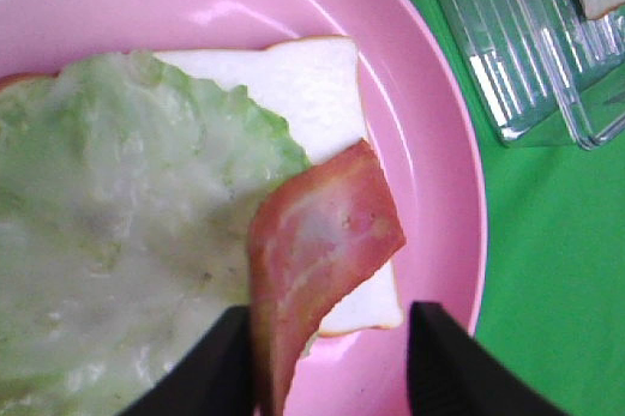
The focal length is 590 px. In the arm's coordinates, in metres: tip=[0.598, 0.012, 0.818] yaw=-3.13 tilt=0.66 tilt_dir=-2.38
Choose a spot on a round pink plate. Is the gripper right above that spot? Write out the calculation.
Round pink plate: pixel (40, 0)
Spot straight below the gripper: (222, 309)
Gap right in the image ≈ -0.050 m
Gap up in the image ≈ 0.088 m
Image right, in the arm's axes = (cos(yaw), sin(yaw)) = (cos(-3.13), sin(-3.13)) = (-1.000, -0.012)
Image up, in the arm's axes = (-sin(yaw), cos(yaw)) = (0.012, -1.000)
Move = gap right · image right + gap up · image up = -0.050 · (-1.000, -0.012) + 0.088 · (0.012, -1.000) = (0.051, -0.087) m
Goal = tip + move = (0.598, 0.012) + (0.051, -0.087) = (0.649, -0.075) m
Length of the move = √(0.051² + (-0.087)²) = 0.101 m
Lined up (within 0.02 m)? 0.101 ≥ 0.02, so no
